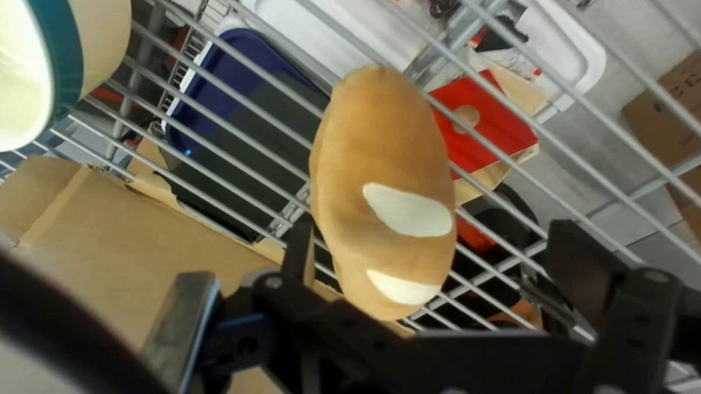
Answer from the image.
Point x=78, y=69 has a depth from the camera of 16.6 centimeters.
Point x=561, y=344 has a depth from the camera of 9.3 centimeters.
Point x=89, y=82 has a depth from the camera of 17.9 centimeters.
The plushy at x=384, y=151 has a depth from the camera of 16.2 centimeters.
